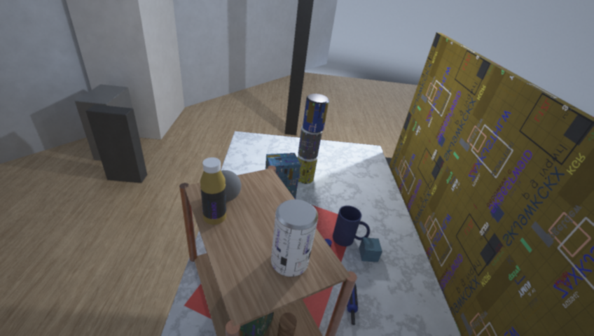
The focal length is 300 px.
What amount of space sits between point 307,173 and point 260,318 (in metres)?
0.594

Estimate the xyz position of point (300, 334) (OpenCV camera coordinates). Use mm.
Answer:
(9, 373, 677)

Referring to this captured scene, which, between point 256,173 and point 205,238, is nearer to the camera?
point 205,238

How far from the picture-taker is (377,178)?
1222 millimetres

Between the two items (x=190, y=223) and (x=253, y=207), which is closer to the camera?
(x=253, y=207)

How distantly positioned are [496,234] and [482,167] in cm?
18.1

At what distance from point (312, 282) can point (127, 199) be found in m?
2.108

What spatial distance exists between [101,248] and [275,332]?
163.4cm

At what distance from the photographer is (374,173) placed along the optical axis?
1.244 m

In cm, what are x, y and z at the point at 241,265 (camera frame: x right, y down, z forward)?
(-9.5, 16.7, 52.0)

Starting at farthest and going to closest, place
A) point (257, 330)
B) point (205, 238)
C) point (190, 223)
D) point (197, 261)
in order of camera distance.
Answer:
point (197, 261) → point (190, 223) → point (257, 330) → point (205, 238)

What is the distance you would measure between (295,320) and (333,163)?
2.416 feet

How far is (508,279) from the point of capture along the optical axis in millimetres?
700

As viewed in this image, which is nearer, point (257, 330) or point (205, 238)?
point (205, 238)

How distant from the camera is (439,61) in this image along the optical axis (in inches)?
43.89

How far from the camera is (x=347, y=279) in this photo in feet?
1.713

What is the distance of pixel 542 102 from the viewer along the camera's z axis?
653mm

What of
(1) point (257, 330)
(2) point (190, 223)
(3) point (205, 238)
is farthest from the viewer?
(2) point (190, 223)

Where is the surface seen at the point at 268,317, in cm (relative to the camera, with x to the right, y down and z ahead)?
(-6.0, 31.8, 64.5)

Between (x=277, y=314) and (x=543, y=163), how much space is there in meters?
0.668

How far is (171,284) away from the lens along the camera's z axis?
1703 millimetres

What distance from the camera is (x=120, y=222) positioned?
202.4 centimetres

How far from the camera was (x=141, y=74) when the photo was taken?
2.534 metres
